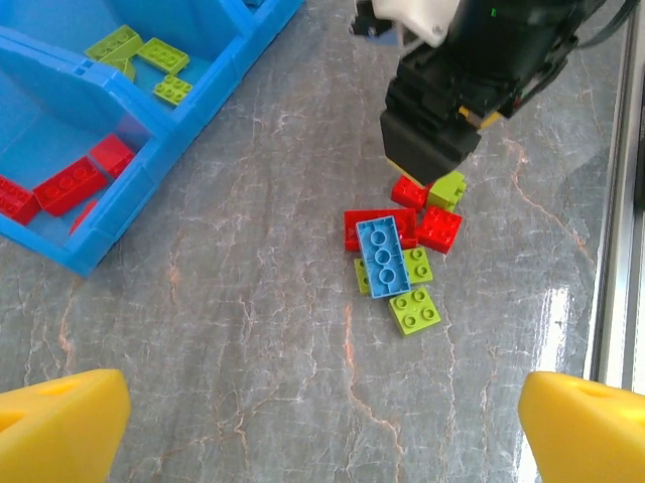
the yellow-green lego seen at (413, 309) width (centimeters) = 3.2
estimated width of the red lego seen at (68, 188) (centimeters) = 3.8
camera range to the red lego seen at (68, 188) (centimeters) = 40.3
the red lego seen at (68, 188) longest visible dimension (centimeters) = 6.5
sensor-to-yellow-green lego seen at (413, 309) distance (centimeters) = 32.2
